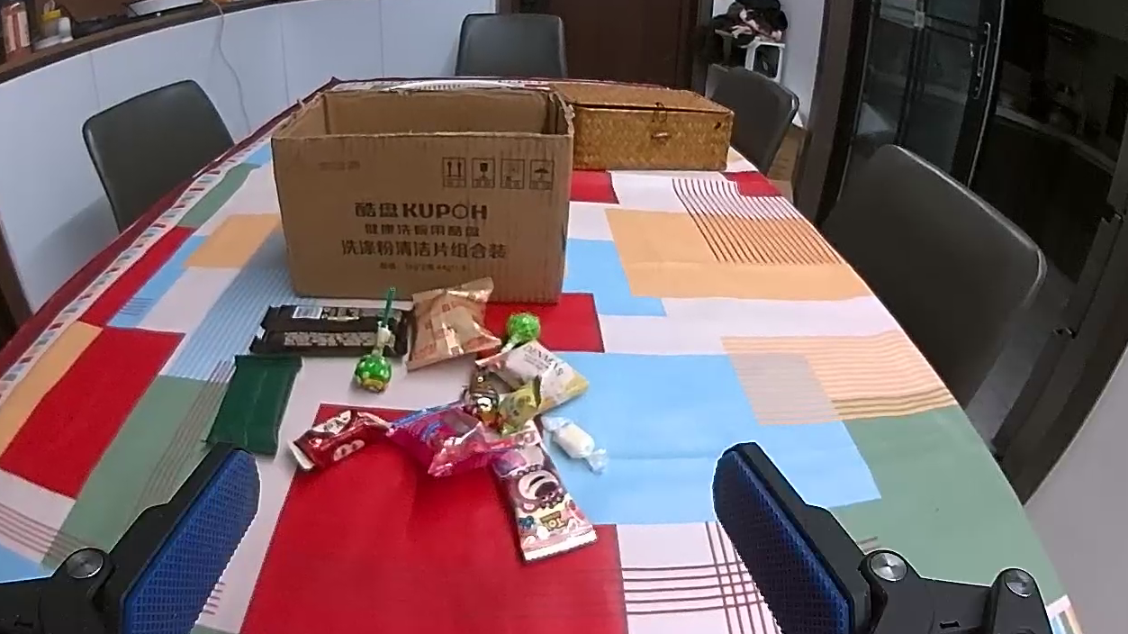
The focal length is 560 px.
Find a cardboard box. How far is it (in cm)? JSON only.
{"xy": [410, 191], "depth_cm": 40.6}
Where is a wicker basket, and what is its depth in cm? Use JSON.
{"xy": [625, 125], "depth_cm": 71.7}
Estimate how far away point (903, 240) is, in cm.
55.3
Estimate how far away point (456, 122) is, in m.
0.517
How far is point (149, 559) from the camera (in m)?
0.065
